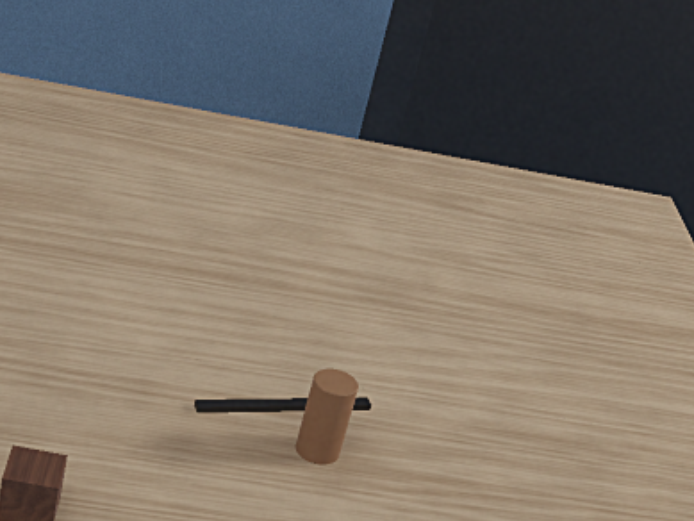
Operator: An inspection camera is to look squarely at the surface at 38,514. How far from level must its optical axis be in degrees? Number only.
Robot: 0
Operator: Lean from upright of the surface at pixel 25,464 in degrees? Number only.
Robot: 90
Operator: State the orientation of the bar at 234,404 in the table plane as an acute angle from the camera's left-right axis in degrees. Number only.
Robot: 19
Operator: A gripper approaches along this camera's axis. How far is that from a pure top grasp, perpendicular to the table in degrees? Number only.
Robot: 62
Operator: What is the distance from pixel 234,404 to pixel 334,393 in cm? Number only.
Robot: 8.3
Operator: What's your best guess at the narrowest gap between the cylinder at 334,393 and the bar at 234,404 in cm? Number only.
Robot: 2.7
